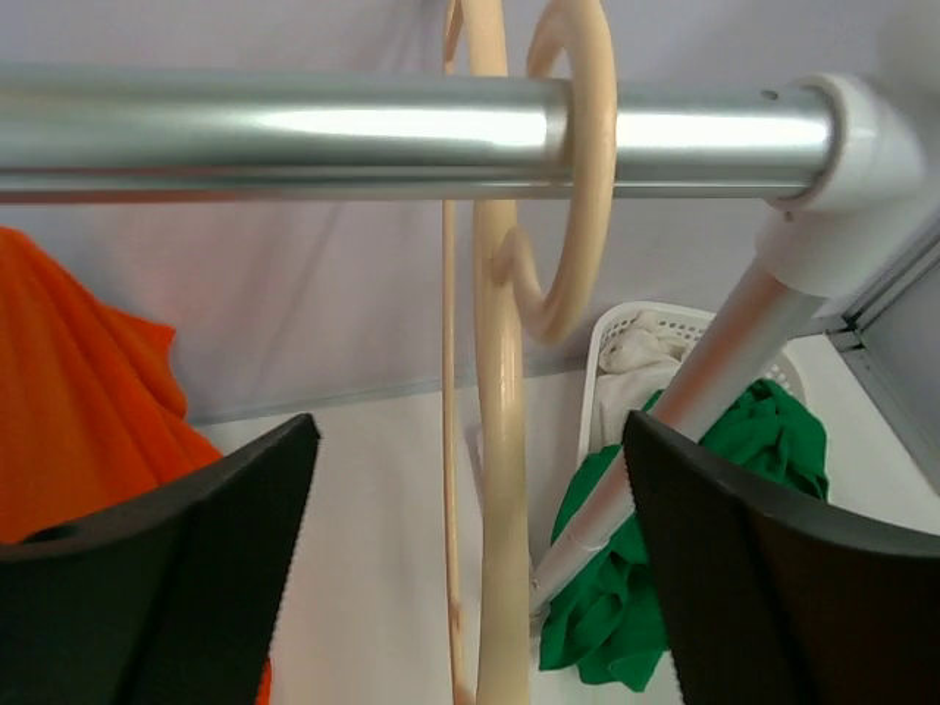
If every pixel's y were replaced by height minus y, which side would the silver metal rail located at x=99, y=135 land on, right or left?
A: right B: left
Answer: B: left
Which side edge of the image, right or left, would the orange garment located at x=96, y=432 reach first if pushed sideways along the shortest route out?
A: left B: right
Answer: A: left
If the robot shifts sideways to the camera's right, does it go toward or away from the orange garment located at x=96, y=432?
A: toward B: away from
Answer: B: away from
Which direction, right or left, do you sweep the silver metal rail located at x=99, y=135 to get it closer to the gripper, as the camera sees it?
A: right B: left
Answer: A: right
